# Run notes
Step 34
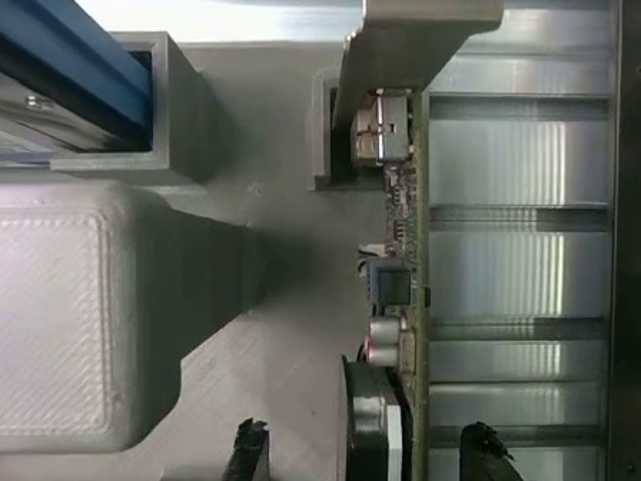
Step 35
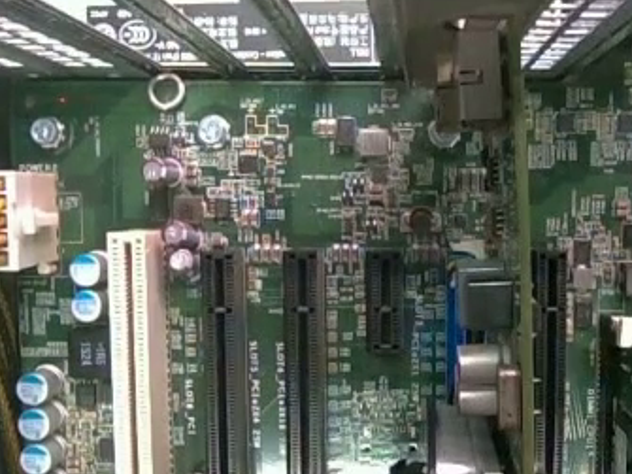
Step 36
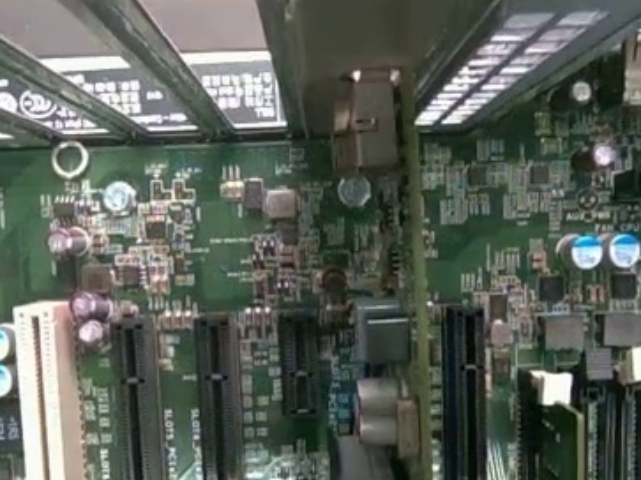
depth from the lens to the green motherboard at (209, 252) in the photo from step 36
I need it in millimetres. 175
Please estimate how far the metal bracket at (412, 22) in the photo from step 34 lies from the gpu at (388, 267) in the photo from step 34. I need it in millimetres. 63
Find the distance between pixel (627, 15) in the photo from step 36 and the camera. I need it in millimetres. 82
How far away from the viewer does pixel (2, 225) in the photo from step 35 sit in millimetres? 178
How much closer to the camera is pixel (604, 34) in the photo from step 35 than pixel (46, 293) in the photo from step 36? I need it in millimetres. 40
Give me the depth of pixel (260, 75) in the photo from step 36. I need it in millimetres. 174
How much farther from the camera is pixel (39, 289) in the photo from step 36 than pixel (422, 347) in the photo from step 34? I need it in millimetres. 54
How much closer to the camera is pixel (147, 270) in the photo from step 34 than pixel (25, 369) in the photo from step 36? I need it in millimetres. 101
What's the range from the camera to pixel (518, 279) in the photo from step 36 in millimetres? 175
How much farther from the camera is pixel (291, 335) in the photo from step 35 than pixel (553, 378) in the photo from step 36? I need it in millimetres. 36
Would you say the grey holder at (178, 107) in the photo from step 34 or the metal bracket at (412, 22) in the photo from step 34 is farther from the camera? grey holder
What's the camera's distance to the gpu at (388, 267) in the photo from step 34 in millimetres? 128
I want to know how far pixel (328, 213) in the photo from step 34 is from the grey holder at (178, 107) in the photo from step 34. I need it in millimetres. 61
